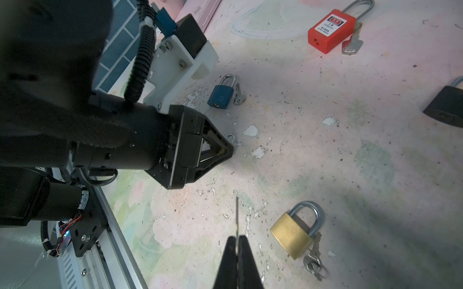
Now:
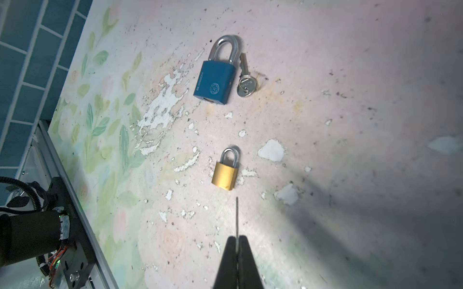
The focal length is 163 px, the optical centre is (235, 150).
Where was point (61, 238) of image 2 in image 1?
[79, 207]
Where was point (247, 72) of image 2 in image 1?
[240, 93]
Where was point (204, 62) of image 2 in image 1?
[215, 86]
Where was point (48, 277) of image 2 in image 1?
[49, 251]
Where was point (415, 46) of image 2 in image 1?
[316, 82]
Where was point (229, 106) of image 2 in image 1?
[228, 110]
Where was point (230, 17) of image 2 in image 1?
[232, 66]
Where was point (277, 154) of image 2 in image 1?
[253, 133]
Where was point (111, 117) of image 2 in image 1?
hidden
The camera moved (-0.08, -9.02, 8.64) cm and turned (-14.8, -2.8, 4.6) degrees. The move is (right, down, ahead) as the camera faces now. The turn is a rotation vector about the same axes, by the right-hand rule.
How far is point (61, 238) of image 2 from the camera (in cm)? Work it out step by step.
Same point in image 1: (79, 207)
Lens distortion: small, but non-square pixels can throw off triangulation
Estimated depth ~ 25.7 cm
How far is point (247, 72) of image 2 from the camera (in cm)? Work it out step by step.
Same point in image 1: (240, 93)
Lens distortion: small
Corrected for the turn = (240, 93) rotated by (14.8, 2.8, -4.6) degrees = (242, 39)
Parallax in y = 39 - 72 = -33 px
Pixels from centre = 39 - 150 = -111 px
Depth = (focal length * move down - pixels from centre * move ahead) / parallax = (163 * (-9.02) - (-111) * 8.64) / (-33) = (-1470.26 - (-959.04)) / (-33) = -511.22 / (-33) = 15.5 cm
